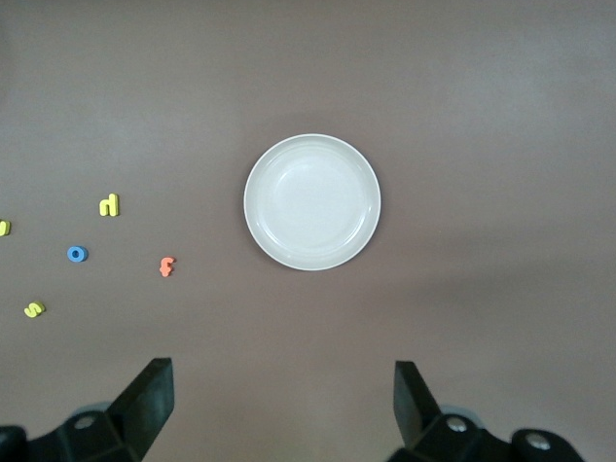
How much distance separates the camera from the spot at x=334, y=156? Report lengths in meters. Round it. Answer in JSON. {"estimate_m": 0.55}
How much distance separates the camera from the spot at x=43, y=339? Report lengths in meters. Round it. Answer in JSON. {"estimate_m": 0.60}
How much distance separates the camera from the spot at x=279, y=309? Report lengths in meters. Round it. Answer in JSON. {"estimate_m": 0.60}
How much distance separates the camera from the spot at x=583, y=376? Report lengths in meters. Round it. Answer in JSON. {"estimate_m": 0.62}
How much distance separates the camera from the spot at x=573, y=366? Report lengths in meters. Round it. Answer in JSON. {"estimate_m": 0.61}
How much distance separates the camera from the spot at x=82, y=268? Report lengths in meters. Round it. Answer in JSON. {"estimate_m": 0.59}
